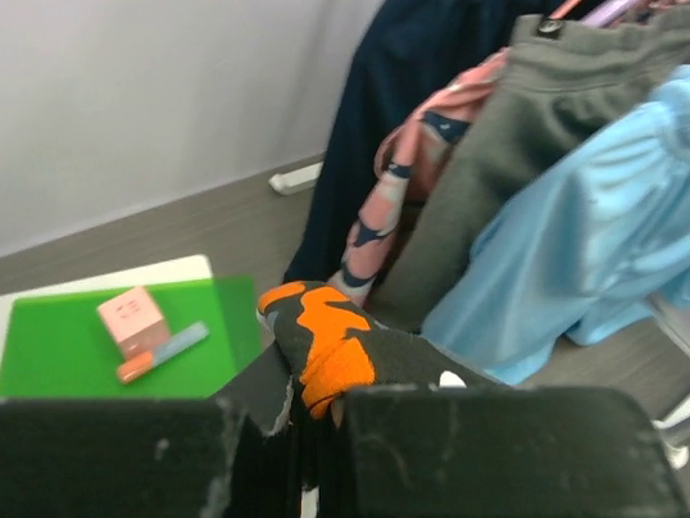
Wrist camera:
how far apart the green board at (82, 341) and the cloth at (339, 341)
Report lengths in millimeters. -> I'd say 629 mm.
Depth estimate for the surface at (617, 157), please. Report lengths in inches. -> Somewhere near 12.3 in.
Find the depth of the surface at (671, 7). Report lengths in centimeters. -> 39.3 cm, roughly.
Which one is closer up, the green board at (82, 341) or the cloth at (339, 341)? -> Going with the cloth.
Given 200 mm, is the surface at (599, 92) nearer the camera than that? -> Nope
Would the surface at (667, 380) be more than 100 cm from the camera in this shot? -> Nope
